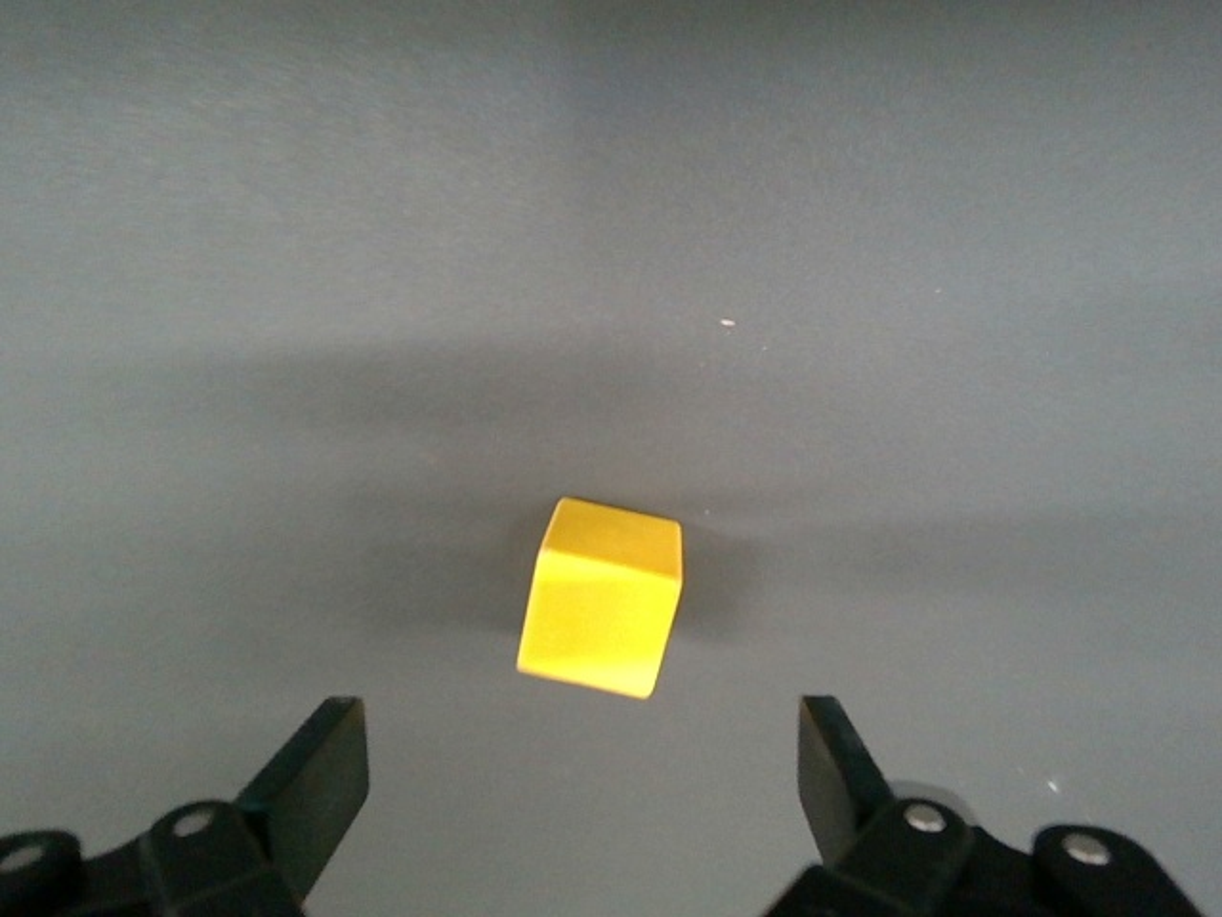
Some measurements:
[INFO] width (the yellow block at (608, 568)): 5 centimeters
